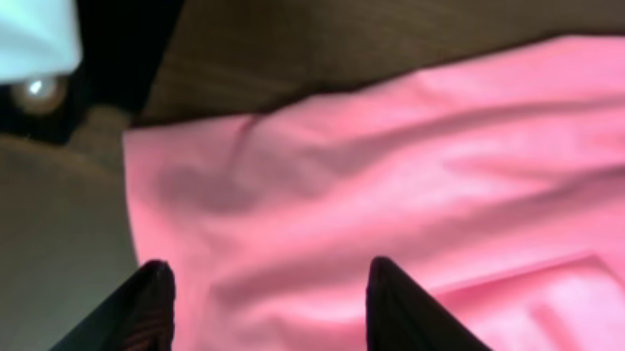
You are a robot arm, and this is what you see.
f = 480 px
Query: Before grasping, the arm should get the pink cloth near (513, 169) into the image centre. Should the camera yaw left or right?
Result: right
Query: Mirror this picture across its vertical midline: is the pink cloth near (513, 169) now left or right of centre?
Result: left
